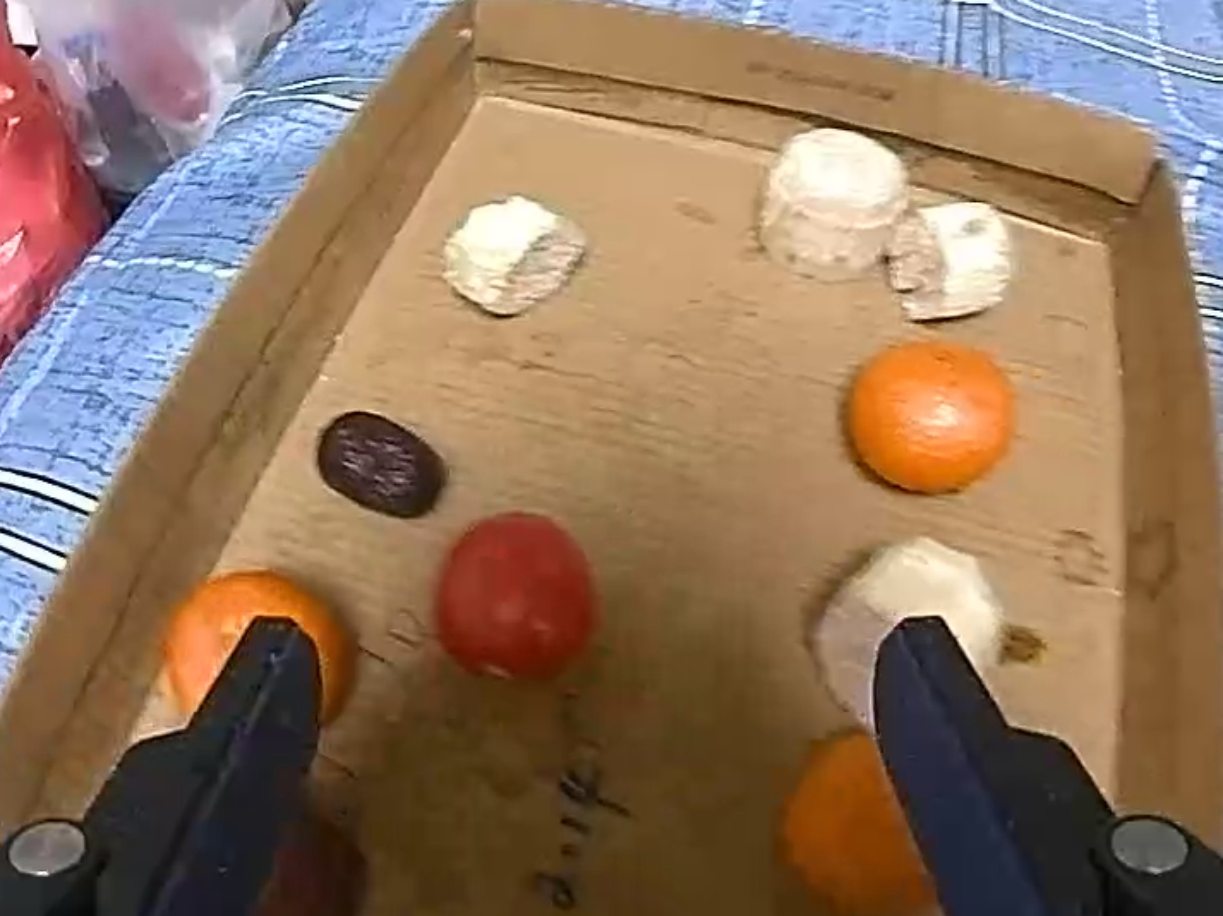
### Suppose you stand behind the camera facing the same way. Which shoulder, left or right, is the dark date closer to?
left

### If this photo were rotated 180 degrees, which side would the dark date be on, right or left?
right

